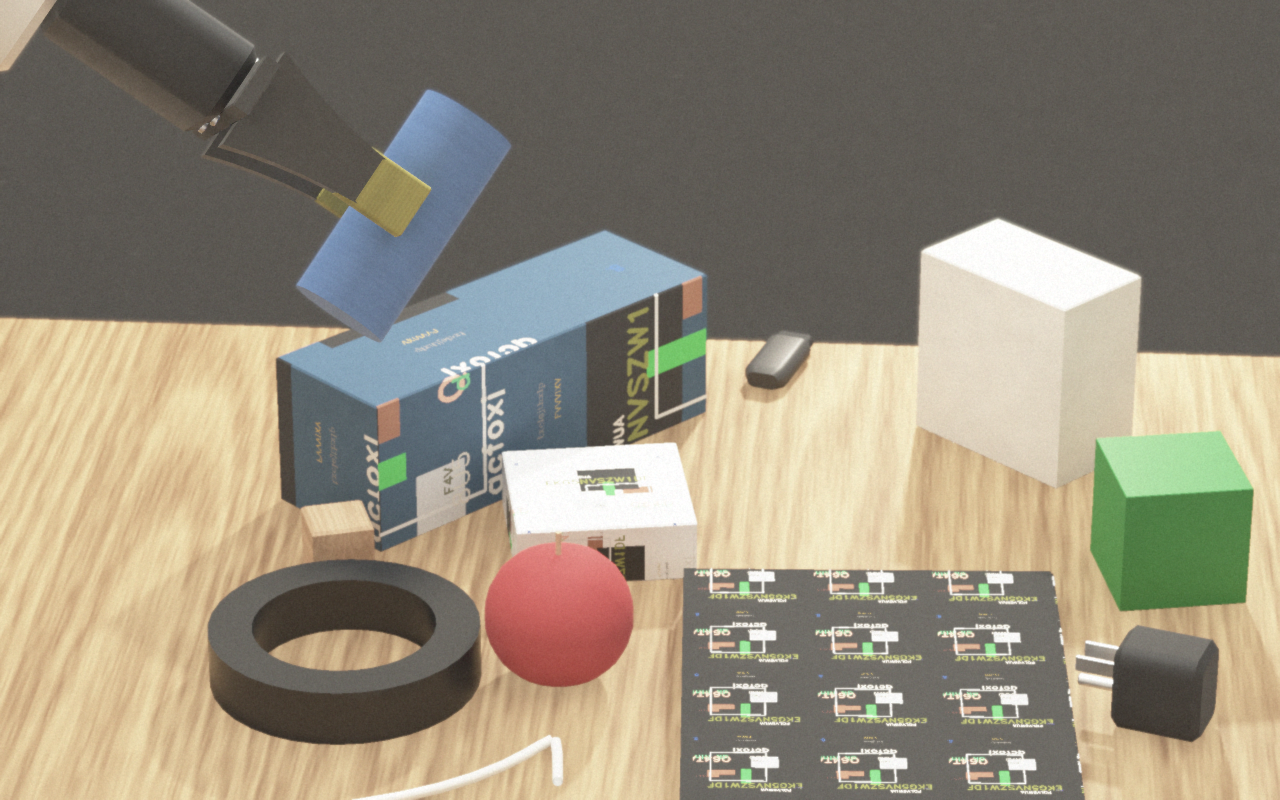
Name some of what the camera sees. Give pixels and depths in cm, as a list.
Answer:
- plug [1156,681]: 174.7 cm

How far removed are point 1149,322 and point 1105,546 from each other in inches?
93.33

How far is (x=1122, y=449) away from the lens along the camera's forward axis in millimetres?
1869

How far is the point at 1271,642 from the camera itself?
1.83m

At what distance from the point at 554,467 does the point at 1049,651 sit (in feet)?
0.82

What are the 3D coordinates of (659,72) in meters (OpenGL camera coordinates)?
(0.021, 0.360, -4.794)

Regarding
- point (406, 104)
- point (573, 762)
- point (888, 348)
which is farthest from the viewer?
point (406, 104)

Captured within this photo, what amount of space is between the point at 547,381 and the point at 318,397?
4.22 inches

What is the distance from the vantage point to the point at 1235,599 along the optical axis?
185.9cm

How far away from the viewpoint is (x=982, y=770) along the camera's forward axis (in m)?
1.71

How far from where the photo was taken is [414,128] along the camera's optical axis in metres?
1.40

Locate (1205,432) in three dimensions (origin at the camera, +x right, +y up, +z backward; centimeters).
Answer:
(24.4, -1.4, -188.3)

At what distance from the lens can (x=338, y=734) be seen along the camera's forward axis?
175.4 cm

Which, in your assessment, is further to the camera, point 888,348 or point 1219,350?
point 1219,350

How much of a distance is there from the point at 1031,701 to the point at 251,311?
8.376ft

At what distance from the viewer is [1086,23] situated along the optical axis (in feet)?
16.16

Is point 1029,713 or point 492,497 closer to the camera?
point 1029,713

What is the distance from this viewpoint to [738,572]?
1852 mm
